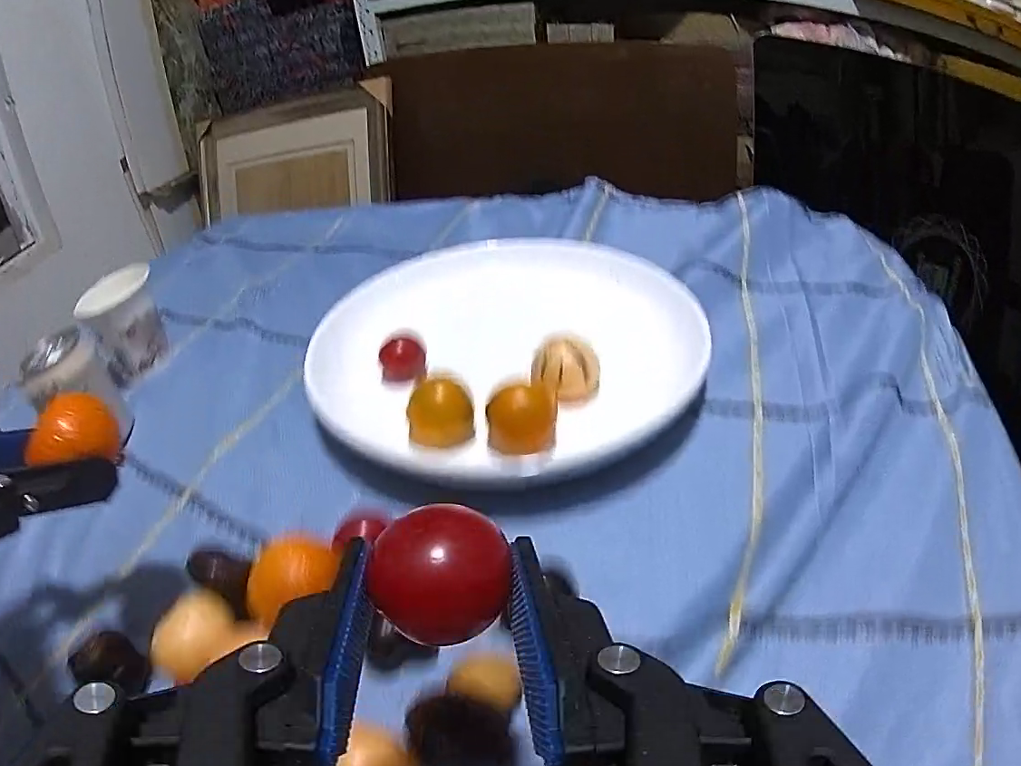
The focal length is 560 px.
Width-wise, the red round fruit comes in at three centimetres.
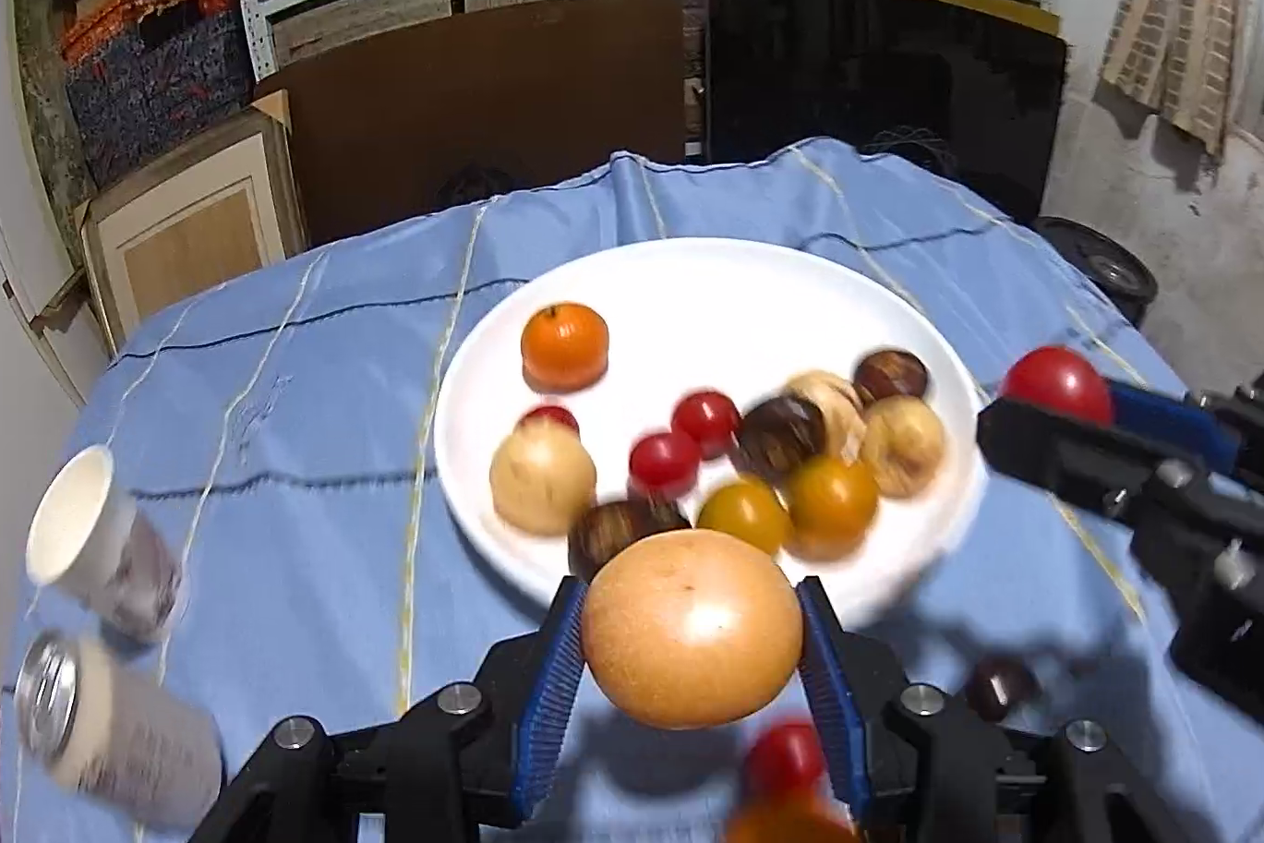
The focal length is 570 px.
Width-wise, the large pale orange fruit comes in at four centimetres.
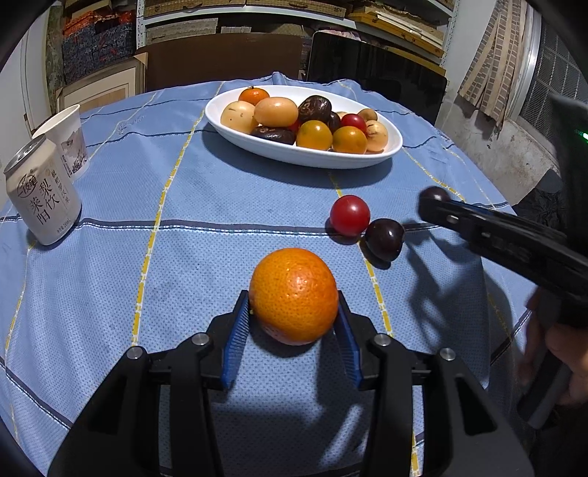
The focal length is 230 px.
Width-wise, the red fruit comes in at three centimetres.
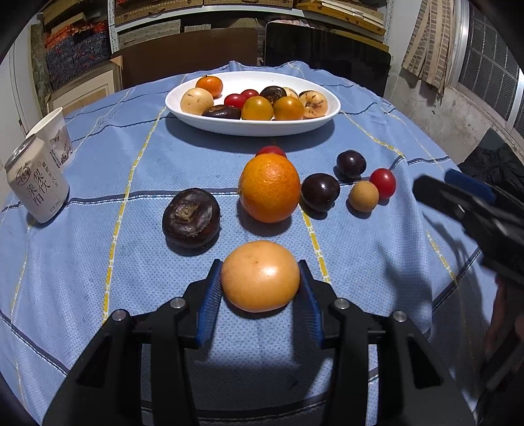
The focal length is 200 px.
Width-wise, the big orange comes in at four centimetres.
